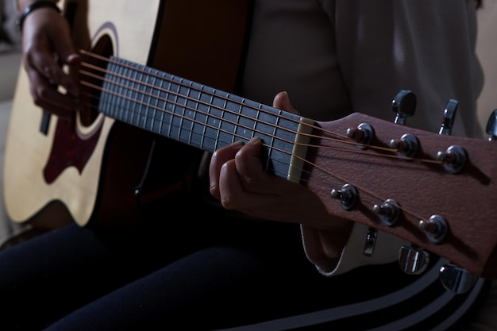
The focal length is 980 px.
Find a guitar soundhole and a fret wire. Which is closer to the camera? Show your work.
Guitar soundhole: at (94, 78), depth ~ 109.0 cm
Fret wire: at (272, 141), depth ~ 77.3 cm
Depths: 77.3 < 109.0
Closer to the camera: fret wire
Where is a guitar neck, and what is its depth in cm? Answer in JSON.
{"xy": [202, 114], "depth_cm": 84.9}
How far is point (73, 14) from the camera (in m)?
1.189
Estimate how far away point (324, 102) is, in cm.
91.2
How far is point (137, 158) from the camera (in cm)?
104.9
